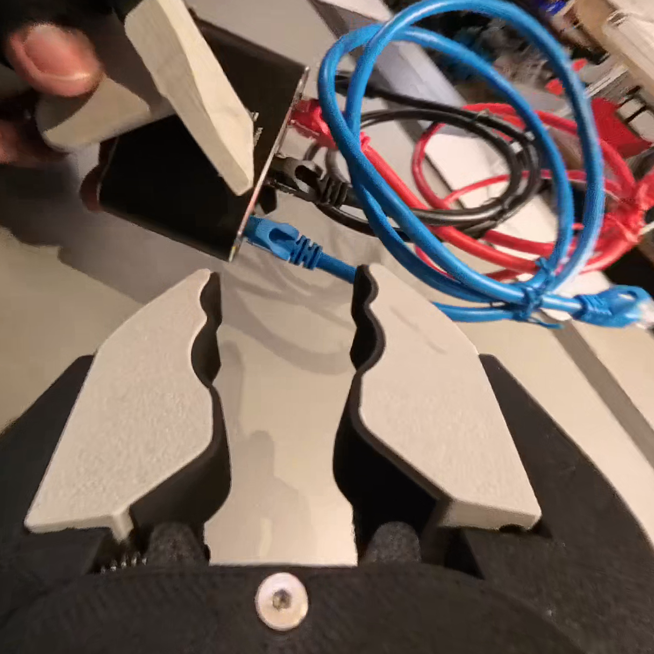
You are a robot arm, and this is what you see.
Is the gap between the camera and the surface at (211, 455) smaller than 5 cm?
Nope.
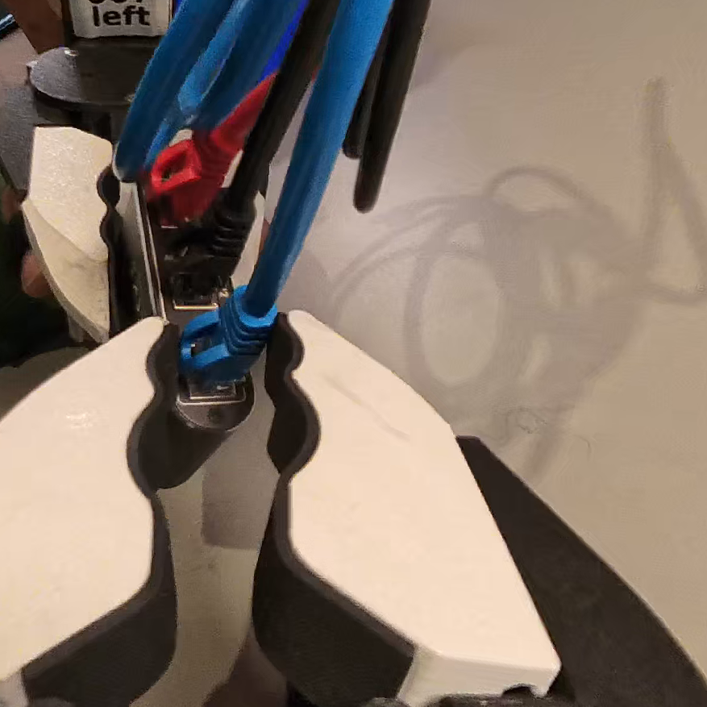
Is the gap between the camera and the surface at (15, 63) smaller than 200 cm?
Nope.
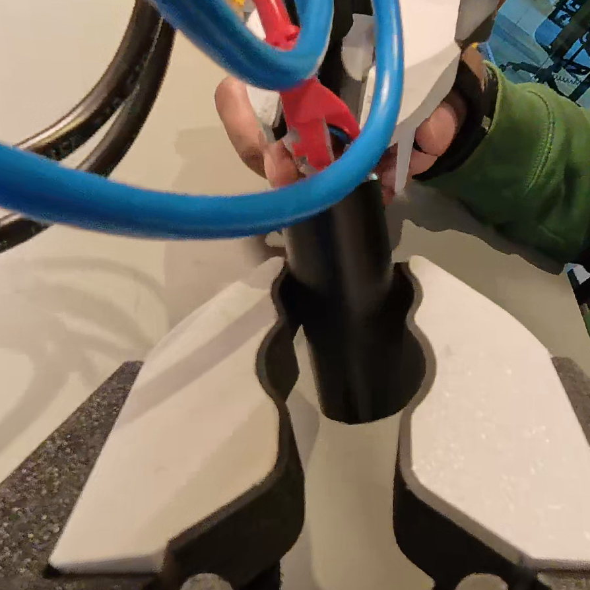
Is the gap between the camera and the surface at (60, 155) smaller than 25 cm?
Yep.
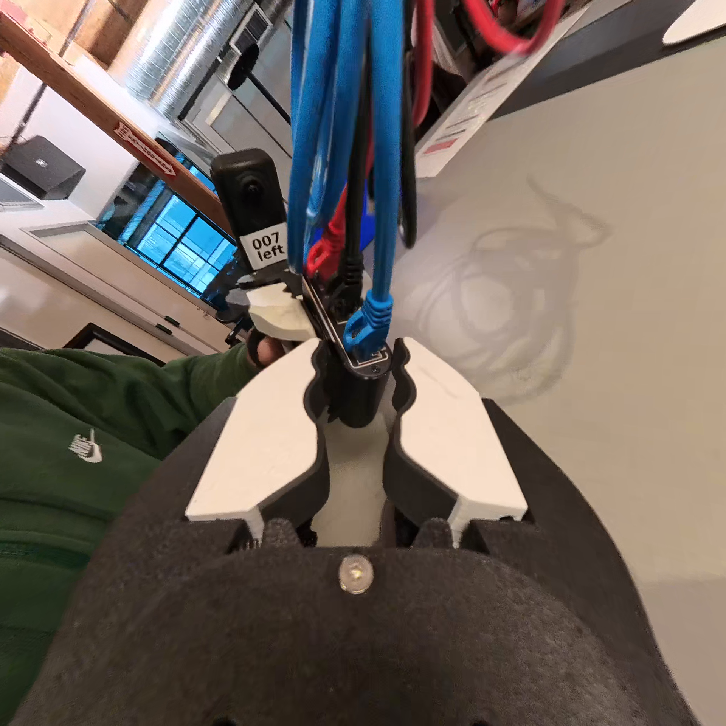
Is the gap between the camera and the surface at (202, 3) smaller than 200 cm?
Nope.
